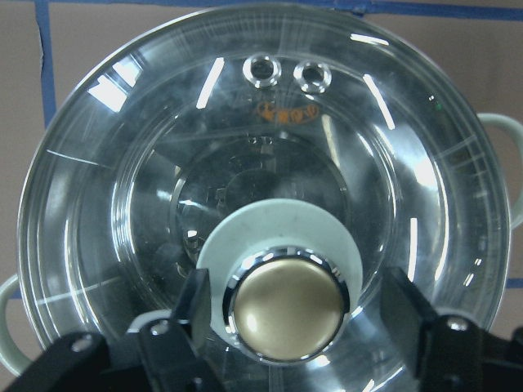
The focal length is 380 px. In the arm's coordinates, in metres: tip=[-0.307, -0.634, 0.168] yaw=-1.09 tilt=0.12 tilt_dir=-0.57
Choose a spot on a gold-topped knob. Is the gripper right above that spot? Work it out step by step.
Gold-topped knob: pixel (286, 305)
Spot straight below the gripper: (295, 287)
Gap right in the image ≈ -0.007 m
Gap up in the image ≈ 0.006 m (measured parallel to the ground, though from here the point appears below the landing spot)
Image right, in the arm's axes = (cos(yaw), sin(yaw)) = (cos(-1.09), sin(-1.09)) = (0.462, -0.887)
Image up, in the arm's axes = (-sin(yaw), cos(yaw)) = (0.887, 0.462)
Move = gap right · image right + gap up · image up = -0.007 · (0.462, -0.887) + 0.006 · (0.887, 0.462) = (0.002, 0.009) m
Target = tip + move = (-0.307, -0.634) + (0.002, 0.009) = (-0.305, -0.625) m
Length of the move = √(0.002² + 0.009²) = 0.009 m
Lined up (within 0.02 m)? 0.009 < 0.02, so yes
